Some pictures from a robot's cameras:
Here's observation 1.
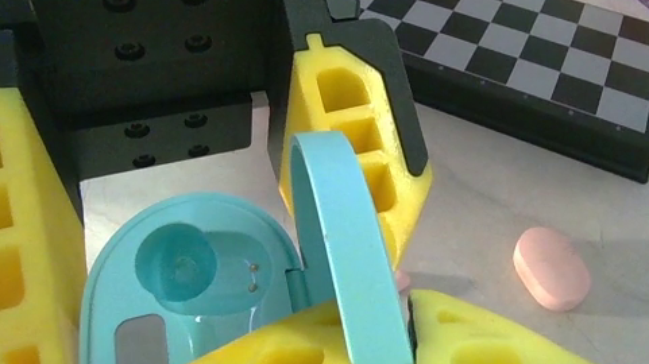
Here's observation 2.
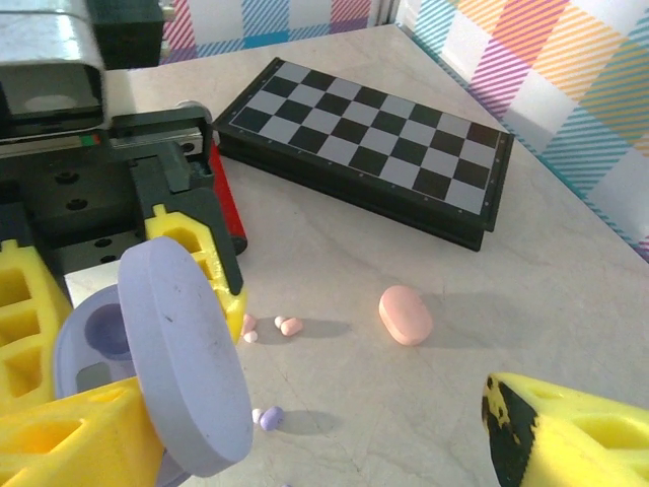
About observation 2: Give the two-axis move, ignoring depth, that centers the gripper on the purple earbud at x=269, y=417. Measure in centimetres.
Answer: 4.4 to the left; 20.6 down
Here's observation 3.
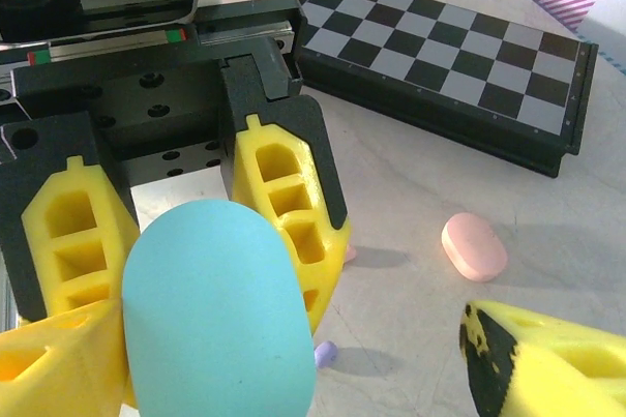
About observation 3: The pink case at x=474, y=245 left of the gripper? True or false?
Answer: False.
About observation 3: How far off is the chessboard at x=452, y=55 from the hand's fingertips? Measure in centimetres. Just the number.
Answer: 44.0
